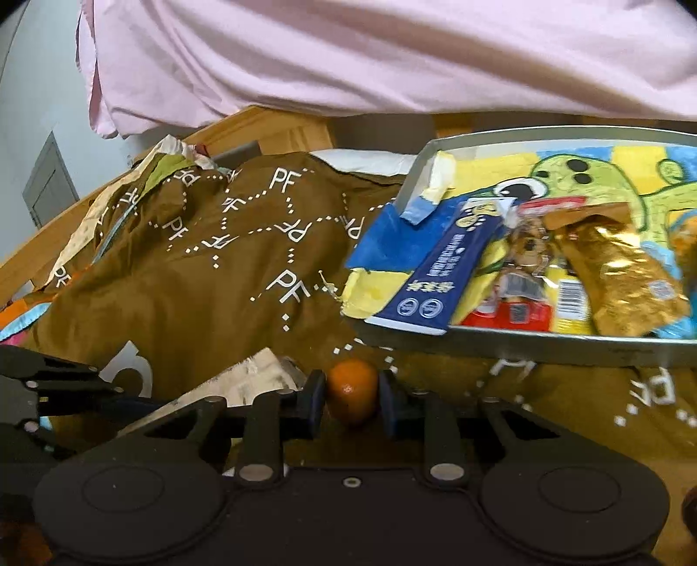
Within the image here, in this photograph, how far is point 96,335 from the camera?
0.722 ft

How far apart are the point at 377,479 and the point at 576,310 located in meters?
0.153

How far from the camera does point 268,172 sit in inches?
13.48

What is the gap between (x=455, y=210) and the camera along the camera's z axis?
27.6 centimetres

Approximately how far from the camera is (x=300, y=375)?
193mm

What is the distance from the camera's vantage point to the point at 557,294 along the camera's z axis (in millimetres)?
161

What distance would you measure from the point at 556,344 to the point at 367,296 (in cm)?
11.6

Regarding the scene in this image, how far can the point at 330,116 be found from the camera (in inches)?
14.94

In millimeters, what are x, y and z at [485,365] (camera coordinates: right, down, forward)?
(74, 36, 169)

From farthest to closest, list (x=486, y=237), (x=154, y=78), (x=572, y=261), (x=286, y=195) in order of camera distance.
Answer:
1. (x=154, y=78)
2. (x=286, y=195)
3. (x=486, y=237)
4. (x=572, y=261)

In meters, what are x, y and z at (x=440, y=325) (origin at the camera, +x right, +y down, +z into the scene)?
(0.043, 0.012, 0.156)

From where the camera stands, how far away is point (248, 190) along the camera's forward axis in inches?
13.68

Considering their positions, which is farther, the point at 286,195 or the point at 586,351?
the point at 286,195

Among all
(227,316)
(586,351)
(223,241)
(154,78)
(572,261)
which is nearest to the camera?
(586,351)

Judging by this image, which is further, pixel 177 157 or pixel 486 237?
pixel 177 157

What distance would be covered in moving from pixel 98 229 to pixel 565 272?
475 millimetres

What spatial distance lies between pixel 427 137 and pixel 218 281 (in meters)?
0.303

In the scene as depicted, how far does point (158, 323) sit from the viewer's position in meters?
0.228

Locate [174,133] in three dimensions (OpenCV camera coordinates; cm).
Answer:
(-34.0, -31.8, 49.5)

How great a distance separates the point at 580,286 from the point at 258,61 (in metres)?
0.451

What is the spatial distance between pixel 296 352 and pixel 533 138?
1.036 feet

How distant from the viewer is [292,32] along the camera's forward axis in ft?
0.991

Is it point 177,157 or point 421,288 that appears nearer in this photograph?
point 421,288
